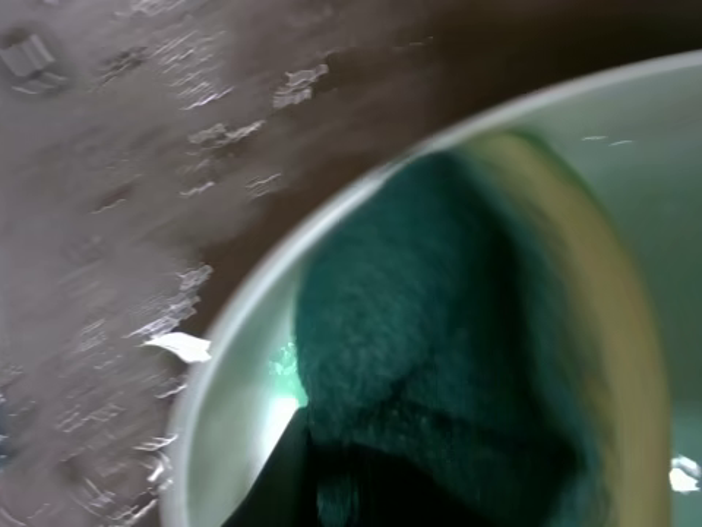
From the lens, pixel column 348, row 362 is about 0.08 m away.
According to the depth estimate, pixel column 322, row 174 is 0.09 m from the camera.
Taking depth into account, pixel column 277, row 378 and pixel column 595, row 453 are 0.06 m apart.
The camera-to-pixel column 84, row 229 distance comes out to 0.09 m.
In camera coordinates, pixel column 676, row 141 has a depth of 0.08 m.
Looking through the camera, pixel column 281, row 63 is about 0.08 m away.
